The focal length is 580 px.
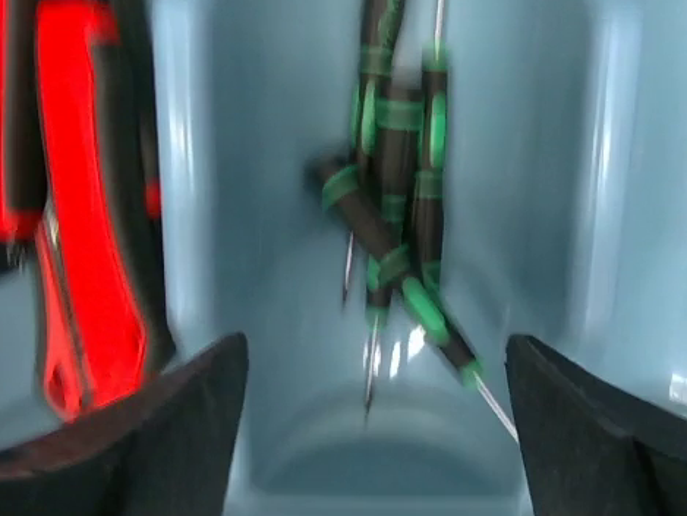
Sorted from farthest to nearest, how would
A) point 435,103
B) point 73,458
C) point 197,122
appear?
1. point 435,103
2. point 197,122
3. point 73,458

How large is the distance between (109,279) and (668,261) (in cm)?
21.4

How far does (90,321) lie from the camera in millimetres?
215

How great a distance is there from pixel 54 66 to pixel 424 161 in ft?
0.425

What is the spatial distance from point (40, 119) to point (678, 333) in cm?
25.7

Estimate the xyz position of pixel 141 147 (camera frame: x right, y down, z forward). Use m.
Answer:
(-0.071, -0.039, 0.207)

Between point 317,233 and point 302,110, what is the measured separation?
0.048m

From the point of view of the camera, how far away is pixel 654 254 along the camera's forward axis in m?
0.224

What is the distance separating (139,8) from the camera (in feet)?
0.672

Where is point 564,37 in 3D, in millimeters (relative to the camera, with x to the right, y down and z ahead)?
(69, -69, 175)

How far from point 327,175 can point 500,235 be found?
0.070 m

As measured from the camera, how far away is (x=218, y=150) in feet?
0.563

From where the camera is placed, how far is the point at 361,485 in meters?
0.227

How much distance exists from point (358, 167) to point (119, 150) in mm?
83

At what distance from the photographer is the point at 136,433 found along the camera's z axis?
87 millimetres

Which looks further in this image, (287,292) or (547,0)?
(287,292)

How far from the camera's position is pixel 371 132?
21.2cm

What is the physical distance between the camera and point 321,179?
0.712ft

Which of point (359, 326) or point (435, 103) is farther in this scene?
point (359, 326)

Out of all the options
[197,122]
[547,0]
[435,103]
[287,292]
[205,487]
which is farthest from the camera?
[287,292]

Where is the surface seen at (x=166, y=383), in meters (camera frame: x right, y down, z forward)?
(-0.033, 0.023, 0.110)

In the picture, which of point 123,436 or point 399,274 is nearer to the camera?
point 123,436

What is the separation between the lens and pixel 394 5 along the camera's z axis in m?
0.203
